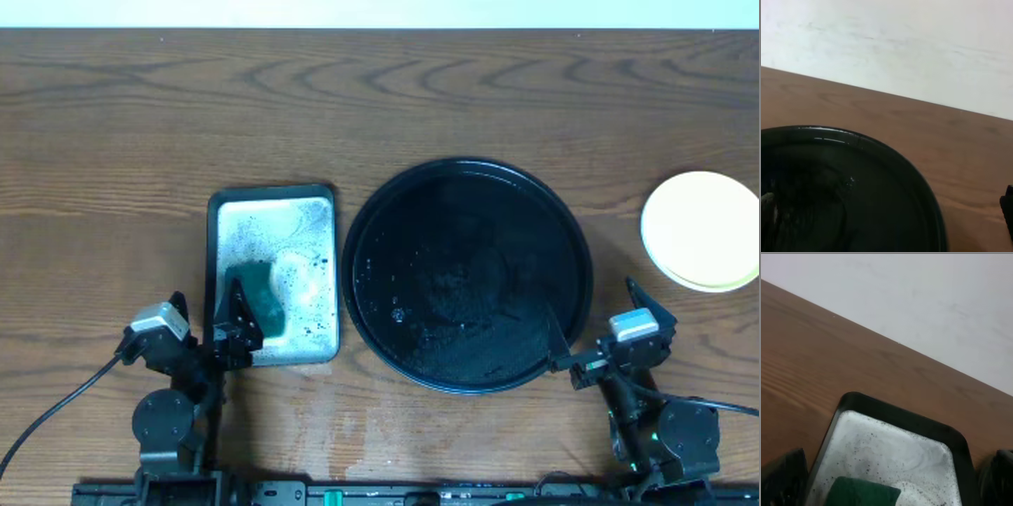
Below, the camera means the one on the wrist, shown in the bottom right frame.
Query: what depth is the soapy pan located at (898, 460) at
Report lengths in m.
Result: 0.286 meters
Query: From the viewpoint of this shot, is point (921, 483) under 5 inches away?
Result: No
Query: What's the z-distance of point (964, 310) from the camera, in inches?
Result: 21.1 inches
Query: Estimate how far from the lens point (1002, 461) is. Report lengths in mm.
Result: 85 millimeters
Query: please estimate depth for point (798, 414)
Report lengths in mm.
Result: 296 millimeters
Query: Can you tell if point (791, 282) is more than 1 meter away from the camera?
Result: No
